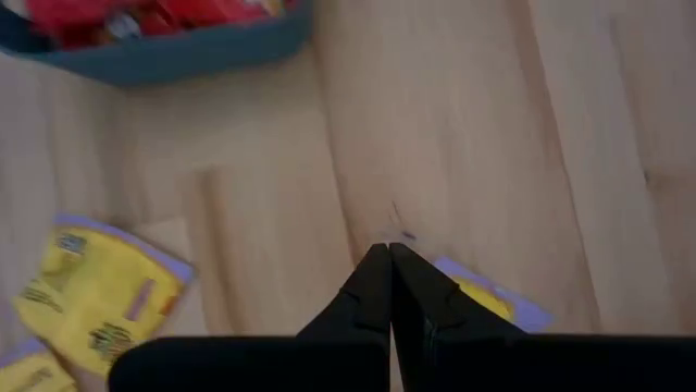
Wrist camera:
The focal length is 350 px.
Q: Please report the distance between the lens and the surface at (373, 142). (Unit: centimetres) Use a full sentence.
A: From the viewpoint of this photo, the surface at (373, 142) is 21.2 centimetres away.
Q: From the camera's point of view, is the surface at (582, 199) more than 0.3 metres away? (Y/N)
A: N
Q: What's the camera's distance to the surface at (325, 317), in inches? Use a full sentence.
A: Seen from the camera, the surface at (325, 317) lies at a depth of 2.5 inches.
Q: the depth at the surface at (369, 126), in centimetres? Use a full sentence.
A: Looking through the camera, the surface at (369, 126) is about 21.3 centimetres away.
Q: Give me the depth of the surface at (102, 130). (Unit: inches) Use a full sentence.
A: From where the picture was taken, the surface at (102, 130) is about 8.3 inches away.
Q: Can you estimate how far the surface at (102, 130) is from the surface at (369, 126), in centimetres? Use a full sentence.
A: The actual distance between the surface at (369, 126) and the surface at (102, 130) is close to 16.1 centimetres.
